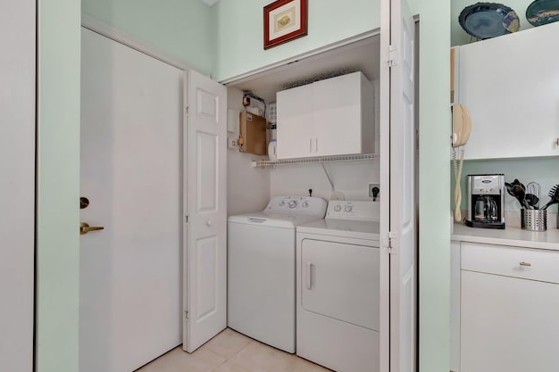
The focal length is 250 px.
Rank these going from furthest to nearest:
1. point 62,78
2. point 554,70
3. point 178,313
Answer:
1. point 178,313
2. point 554,70
3. point 62,78

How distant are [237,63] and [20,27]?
151 cm

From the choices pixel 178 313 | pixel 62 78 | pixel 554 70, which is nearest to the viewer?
pixel 62 78

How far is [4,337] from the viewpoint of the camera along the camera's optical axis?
0.71 meters

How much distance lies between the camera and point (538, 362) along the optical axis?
1277 mm

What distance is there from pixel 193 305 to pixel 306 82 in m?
2.19

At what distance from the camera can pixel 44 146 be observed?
0.79 meters

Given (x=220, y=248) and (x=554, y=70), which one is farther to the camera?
(x=220, y=248)

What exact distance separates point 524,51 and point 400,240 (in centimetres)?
149

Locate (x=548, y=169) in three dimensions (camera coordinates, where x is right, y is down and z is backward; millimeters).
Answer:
(1761, -104, -1641)

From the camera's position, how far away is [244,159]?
2625 millimetres

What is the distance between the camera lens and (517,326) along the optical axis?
1.31 meters

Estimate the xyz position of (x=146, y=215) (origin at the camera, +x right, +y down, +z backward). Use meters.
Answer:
(-0.93, 0.21, -1.78)

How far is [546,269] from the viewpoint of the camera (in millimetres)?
1242

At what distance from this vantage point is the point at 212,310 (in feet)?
6.93

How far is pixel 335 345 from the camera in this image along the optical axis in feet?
5.62

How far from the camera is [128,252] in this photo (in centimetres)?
167

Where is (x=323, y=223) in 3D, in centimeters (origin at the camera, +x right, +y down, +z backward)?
(36, 30, -204)

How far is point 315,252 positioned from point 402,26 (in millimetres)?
1386

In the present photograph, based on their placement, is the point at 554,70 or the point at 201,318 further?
the point at 201,318

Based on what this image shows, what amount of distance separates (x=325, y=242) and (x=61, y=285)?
1.39 meters

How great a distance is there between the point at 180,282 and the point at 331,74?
7.14 feet
